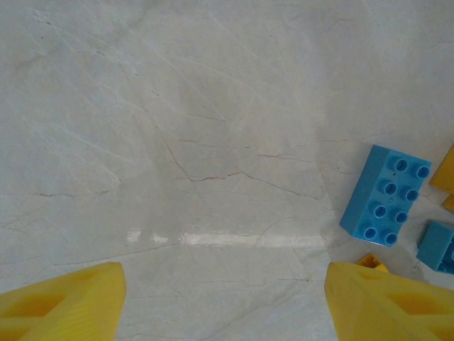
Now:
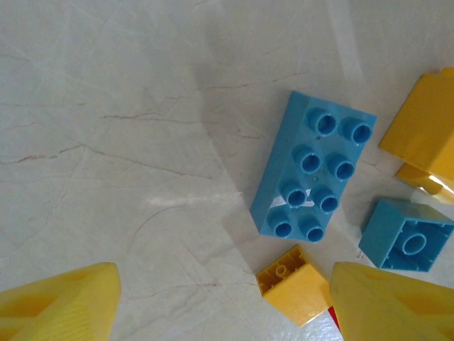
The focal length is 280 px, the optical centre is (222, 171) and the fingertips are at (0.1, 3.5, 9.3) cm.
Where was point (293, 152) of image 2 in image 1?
[379, 181]
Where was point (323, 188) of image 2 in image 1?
[396, 207]
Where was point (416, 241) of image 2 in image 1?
out of view
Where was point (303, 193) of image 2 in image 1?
[384, 208]
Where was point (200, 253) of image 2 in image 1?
[301, 254]
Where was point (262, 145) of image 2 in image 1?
[352, 179]
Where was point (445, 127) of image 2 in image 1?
out of view
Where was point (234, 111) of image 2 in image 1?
[336, 156]
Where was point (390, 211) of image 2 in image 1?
[441, 228]
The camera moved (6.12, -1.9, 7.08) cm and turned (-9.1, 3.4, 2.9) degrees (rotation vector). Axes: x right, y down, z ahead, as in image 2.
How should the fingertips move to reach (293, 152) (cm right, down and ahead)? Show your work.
Match in image 1: (379, 181)
Lens distortion: small
With the camera's turn undone = (379, 181) rotated by (9.1, -3.4, -2.9) degrees = (358, 129)
Shift in x = 358 - 293 = 65 px
Pixels from centre = 358 - 222 = 136 px
Depth = (focal length × move right - pixels from centre × move ahead) / shift = (280 × 6.12 - 136 × 7.08) / 65 = (1713.6 - 962.88) / 65 = 750.72 / 65 = 11.5 cm
Right of the camera = (x - centre x) × depth / focal length = (293 - 222) × 11.5 / 280 = 2.9 cm
Down from the camera = (y - centre y) × depth / focal length = (152 - 171) × 11.5 / 280 = -0.8 cm
From the fingertips = (right, down, depth) - fingertips = (2.9, -0.8, 11.5) - (0.1, 3.5, 9.3) = (2.8, -4.3, 2.2) cm
Between the fingers? no
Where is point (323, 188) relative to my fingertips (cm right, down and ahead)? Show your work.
Match in image 1: (396, 207)
Lens distortion: small
With the camera's turn undone = (396, 207) rotated by (9.1, -3.4, -2.9) degrees = (373, 154)
Shift in x = 373 - 323 = 50 px
Pixels from centre = 373 - 222 = 151 px
Depth = (focal length × move right - pixels from centre × move ahead) / shift = (280 × 6.12 - 151 × 7.08) / 50 = (1713.6 - 1069.08) / 50 = 644.52 / 50 = 12.9 cm
Right of the camera = (x - centre x) × depth / focal length = (323 - 222) × 12.9 / 280 = 4.7 cm
Down from the camera = (y - centre y) × depth / focal length = (188 - 171) × 12.9 / 280 = 0.8 cm
From the fingertips = (right, down, depth) - fingertips = (4.7, 0.8, 12.9) - (0.1, 3.5, 9.3) = (4.6, -2.7, 3.6) cm
Between the fingers? no
